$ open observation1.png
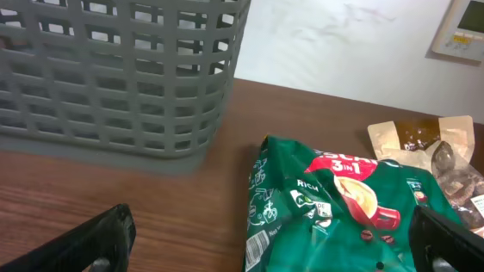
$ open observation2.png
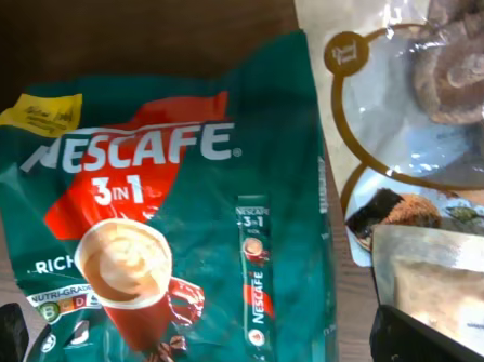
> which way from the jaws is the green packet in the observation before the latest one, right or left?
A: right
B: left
A
